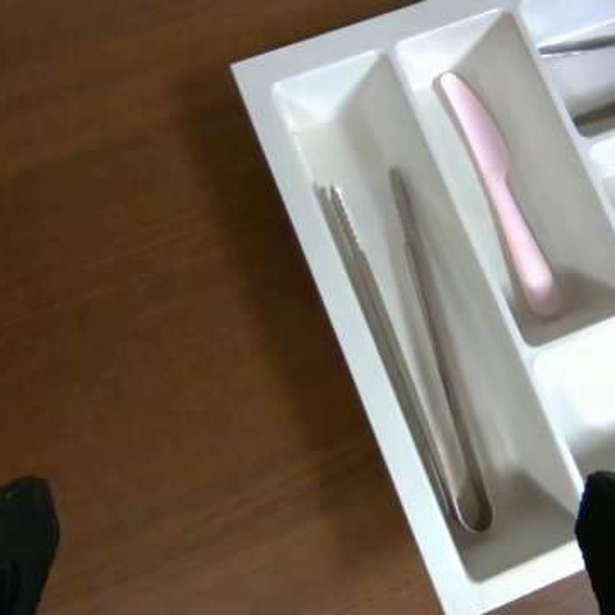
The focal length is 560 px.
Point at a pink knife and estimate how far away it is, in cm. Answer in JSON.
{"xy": [477, 125], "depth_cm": 37.2}
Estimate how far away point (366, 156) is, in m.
0.371
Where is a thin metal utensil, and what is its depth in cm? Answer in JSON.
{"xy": [468, 518], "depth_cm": 33.7}
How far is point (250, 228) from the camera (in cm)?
36.1
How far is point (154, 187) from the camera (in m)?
0.362
